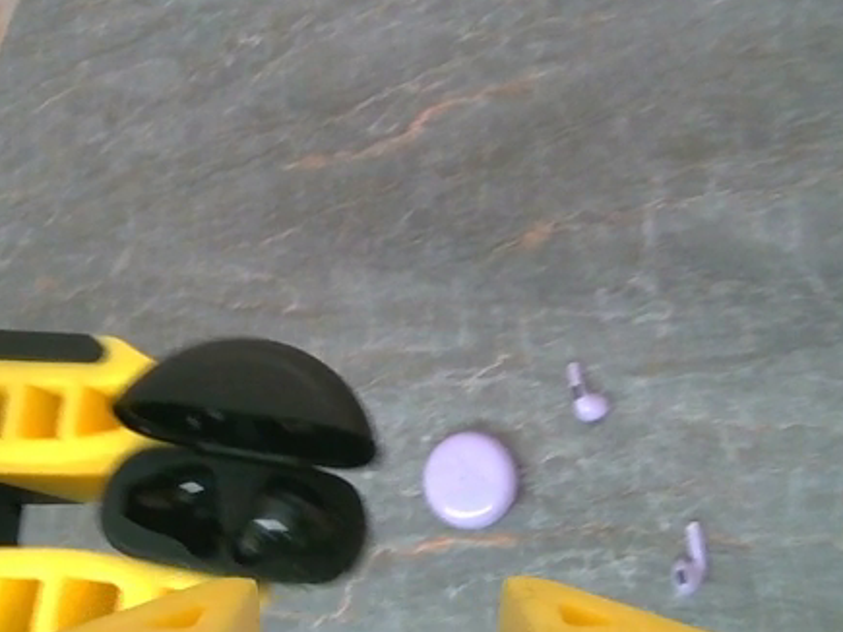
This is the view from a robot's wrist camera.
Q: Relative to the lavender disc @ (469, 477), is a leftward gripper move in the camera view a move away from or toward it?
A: away from
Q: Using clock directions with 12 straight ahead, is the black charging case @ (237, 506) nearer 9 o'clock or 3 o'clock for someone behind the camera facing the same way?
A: 9 o'clock
